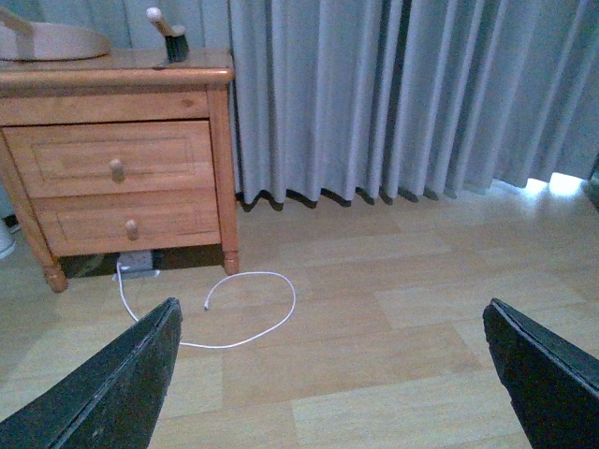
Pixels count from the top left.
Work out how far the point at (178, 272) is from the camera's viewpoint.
It's about 39.5 in away.
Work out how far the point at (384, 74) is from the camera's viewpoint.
It's about 38.6 in away.
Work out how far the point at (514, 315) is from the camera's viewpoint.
It's about 3.5 in away.
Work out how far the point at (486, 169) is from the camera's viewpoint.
It's about 45.2 in away.
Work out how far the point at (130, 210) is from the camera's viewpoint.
It's about 32.8 in away.
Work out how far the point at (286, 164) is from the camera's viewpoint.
It's about 41.2 in away.
